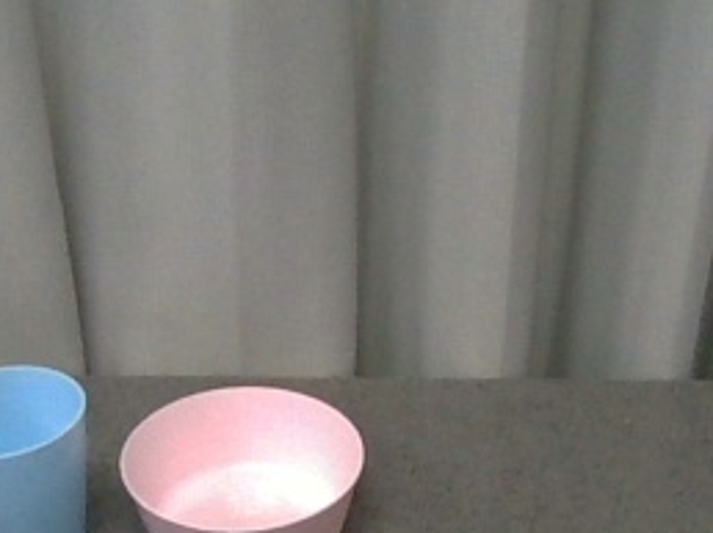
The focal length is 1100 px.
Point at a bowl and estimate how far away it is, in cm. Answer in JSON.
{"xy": [241, 476], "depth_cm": 60.4}
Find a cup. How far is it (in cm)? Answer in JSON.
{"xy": [31, 484], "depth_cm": 50.3}
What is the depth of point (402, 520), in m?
0.575
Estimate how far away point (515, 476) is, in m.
0.609
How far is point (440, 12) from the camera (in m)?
0.598
